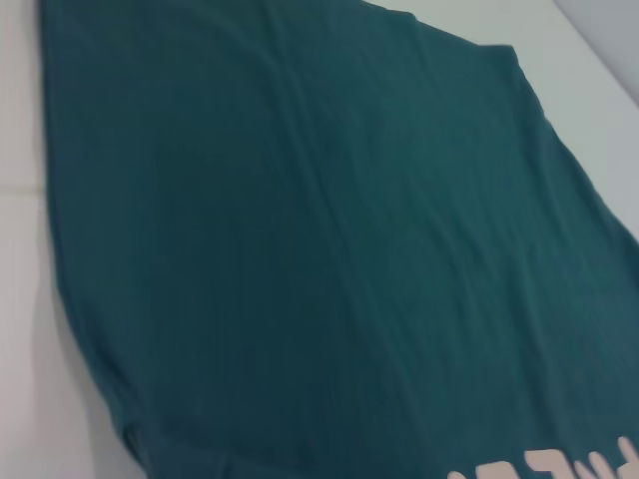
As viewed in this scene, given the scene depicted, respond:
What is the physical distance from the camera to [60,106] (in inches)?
13.21

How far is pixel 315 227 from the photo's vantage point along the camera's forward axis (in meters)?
0.377

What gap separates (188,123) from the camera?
37.7cm

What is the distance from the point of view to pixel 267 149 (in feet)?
1.314

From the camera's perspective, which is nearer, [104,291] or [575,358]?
[104,291]

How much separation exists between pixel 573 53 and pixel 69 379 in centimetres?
82.7

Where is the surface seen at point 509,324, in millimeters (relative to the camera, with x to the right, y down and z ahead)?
(131, 54, 408)

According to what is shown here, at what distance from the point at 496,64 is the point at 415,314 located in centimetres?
40.2

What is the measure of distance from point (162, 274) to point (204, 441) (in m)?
0.085

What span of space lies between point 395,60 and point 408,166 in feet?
0.484

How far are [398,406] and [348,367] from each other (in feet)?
0.109

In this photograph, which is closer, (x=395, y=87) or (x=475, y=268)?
(x=475, y=268)

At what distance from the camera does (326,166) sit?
1.380ft

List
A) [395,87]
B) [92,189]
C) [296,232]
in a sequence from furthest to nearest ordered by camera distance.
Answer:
[395,87] → [296,232] → [92,189]

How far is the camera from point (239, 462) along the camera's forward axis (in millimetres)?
262

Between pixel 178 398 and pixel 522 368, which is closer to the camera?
pixel 178 398

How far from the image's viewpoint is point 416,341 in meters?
0.358

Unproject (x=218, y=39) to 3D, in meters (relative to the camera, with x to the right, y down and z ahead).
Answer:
(-0.069, -0.149, 0.446)

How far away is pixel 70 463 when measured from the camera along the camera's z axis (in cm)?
23.3

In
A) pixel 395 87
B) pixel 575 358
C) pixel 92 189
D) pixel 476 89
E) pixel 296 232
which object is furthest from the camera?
pixel 476 89

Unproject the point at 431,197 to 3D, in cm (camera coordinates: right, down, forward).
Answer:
(9.0, -3.5, 46.0)

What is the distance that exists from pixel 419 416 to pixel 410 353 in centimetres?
3.8

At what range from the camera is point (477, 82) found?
0.625 metres
